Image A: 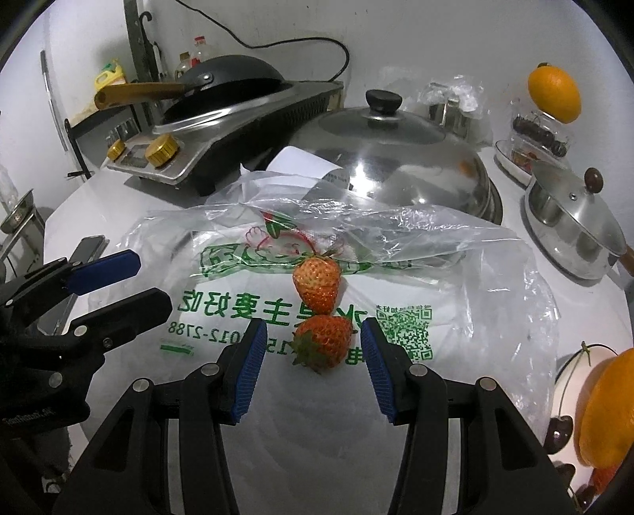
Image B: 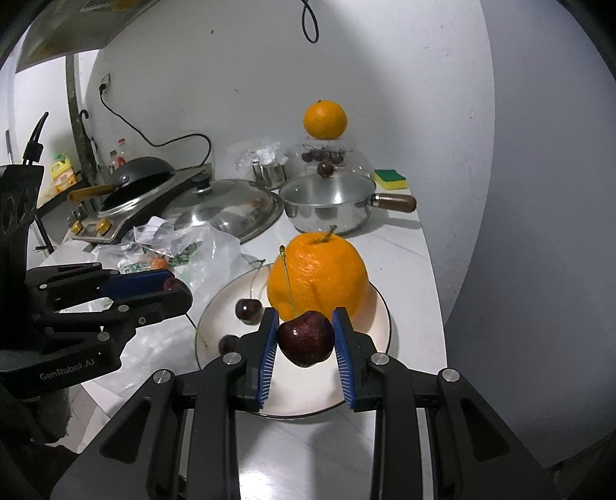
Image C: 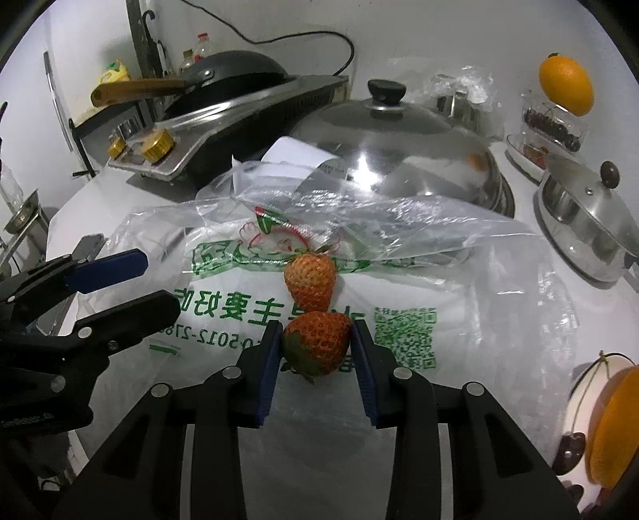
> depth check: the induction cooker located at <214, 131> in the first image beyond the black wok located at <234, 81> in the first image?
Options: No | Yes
No
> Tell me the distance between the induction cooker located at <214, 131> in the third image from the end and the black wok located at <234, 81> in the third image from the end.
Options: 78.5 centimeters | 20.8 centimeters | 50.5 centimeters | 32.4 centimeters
20.8 centimeters
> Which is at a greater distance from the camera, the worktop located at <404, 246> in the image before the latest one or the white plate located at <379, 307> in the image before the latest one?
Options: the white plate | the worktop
the worktop
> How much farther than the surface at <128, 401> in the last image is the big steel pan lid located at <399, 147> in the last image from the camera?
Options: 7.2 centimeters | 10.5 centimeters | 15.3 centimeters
7.2 centimeters
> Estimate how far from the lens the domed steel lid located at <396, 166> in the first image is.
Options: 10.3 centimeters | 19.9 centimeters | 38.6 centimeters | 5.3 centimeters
19.9 centimeters
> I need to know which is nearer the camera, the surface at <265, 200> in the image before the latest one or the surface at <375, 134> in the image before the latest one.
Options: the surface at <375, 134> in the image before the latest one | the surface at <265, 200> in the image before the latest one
the surface at <265, 200> in the image before the latest one
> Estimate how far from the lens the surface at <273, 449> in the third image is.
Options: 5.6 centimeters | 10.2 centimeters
10.2 centimeters
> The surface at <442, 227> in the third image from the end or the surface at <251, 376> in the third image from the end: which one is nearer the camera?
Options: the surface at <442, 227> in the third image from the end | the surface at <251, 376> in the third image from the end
the surface at <251, 376> in the third image from the end
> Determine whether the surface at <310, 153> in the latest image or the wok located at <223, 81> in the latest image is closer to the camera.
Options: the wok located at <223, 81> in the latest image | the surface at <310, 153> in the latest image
the surface at <310, 153> in the latest image
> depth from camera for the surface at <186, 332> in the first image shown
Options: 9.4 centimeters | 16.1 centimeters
16.1 centimeters
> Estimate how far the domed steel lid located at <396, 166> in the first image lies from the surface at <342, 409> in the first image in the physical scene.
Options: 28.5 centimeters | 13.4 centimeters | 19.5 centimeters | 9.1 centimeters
19.5 centimeters
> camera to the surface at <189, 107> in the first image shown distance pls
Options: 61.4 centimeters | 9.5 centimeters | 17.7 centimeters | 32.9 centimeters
32.9 centimeters
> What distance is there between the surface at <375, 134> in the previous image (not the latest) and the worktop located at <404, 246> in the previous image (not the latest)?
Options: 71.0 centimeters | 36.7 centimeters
36.7 centimeters
